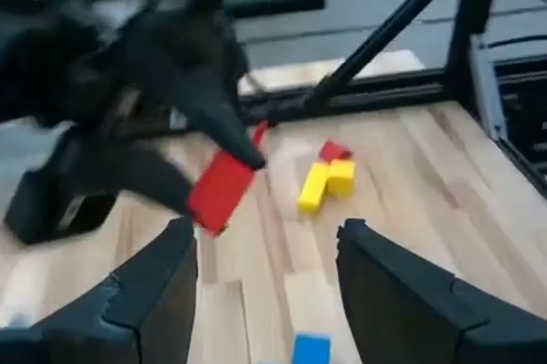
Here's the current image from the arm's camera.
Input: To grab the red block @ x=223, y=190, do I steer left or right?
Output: left
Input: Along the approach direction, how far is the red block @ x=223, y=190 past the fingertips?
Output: about 8.6 centimetres
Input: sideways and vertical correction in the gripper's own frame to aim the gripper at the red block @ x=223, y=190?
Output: 1.2 centimetres left / 2.5 centimetres down
